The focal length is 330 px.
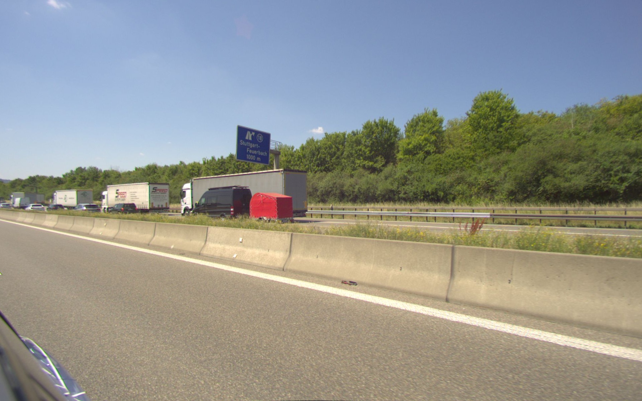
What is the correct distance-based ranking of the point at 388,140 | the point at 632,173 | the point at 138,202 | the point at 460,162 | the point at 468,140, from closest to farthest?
the point at 632,173 < the point at 460,162 < the point at 468,140 < the point at 138,202 < the point at 388,140

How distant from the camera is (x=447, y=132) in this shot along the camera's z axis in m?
45.1

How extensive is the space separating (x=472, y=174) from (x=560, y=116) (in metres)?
14.3

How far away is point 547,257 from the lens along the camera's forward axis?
4.23 m

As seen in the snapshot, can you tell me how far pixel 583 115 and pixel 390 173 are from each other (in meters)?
21.3

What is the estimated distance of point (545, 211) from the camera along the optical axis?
2439 cm

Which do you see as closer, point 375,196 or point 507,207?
point 507,207

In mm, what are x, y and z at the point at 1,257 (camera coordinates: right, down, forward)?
(-9015, 1621, 9549)

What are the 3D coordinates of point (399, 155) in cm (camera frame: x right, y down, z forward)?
(1090, -553, 4375)

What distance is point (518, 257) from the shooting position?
4452mm

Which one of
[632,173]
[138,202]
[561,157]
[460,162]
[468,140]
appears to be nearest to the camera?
[632,173]

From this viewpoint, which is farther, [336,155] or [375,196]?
[336,155]

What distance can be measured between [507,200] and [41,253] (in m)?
33.4

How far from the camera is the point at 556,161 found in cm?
2876

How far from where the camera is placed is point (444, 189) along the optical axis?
34606 mm

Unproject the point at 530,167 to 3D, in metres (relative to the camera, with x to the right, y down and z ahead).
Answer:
(18.78, -2.66, 29.17)

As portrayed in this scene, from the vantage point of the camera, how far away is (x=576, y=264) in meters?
4.04

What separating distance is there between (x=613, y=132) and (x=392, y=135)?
2471cm

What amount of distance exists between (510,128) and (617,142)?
1084 cm

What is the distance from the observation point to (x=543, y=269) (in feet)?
13.9

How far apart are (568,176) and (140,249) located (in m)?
31.8

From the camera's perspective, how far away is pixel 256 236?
8063mm
